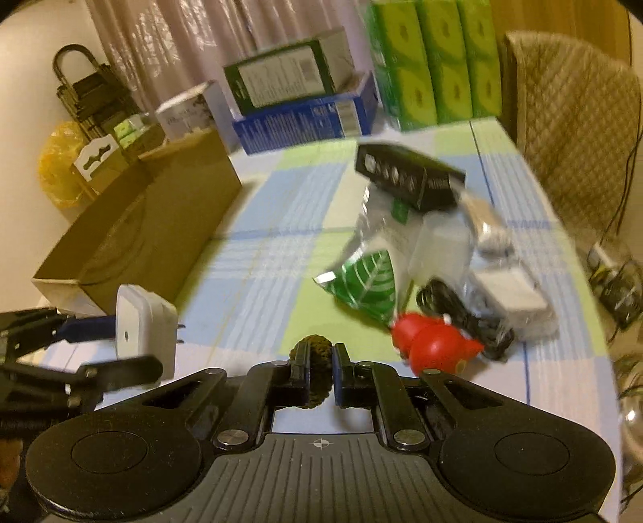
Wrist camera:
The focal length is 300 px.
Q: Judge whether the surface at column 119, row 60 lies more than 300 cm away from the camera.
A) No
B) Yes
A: A
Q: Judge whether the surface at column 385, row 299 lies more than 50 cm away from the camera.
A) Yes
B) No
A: B
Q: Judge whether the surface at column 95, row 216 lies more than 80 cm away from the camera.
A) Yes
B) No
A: B
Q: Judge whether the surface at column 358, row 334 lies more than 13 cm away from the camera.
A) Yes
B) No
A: A
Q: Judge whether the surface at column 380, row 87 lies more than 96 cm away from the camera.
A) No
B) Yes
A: A
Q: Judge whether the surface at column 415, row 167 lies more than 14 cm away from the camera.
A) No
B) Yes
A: B
